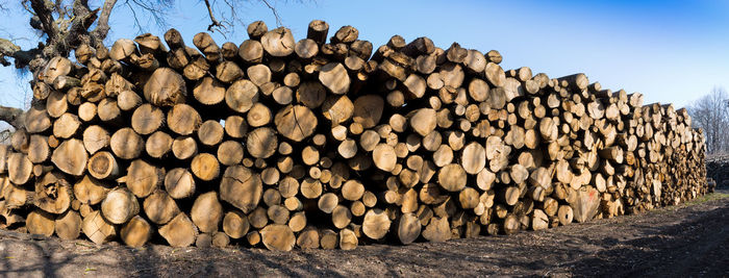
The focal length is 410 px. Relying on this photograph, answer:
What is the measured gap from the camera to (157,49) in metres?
3.44

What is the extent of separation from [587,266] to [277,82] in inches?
119

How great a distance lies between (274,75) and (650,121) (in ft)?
20.3

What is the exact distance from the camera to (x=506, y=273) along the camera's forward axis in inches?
127

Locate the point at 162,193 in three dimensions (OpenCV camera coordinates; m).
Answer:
(-1.69, 0.45, 3.43)

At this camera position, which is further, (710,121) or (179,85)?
(710,121)

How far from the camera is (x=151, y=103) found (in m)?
3.41

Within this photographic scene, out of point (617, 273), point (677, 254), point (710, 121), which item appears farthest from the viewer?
point (710, 121)

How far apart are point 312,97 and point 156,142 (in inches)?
52.9

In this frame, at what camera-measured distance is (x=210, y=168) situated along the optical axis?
136 inches

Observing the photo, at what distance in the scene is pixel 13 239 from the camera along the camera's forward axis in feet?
10.2

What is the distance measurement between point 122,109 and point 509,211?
4.14m

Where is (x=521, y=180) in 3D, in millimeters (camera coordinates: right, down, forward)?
(1773, 471, 4625)

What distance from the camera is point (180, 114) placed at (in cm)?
341

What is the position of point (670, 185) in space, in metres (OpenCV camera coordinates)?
(5.70, 0.87, 7.62)

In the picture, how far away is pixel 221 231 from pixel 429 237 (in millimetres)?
2049

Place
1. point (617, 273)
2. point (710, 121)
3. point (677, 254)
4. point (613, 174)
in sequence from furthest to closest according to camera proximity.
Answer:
point (710, 121) > point (613, 174) > point (677, 254) > point (617, 273)

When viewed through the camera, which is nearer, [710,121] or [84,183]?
[84,183]

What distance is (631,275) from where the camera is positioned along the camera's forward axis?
3.00 meters

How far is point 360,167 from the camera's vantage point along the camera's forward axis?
3844mm

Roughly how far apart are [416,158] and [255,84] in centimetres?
165

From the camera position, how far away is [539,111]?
4844 mm
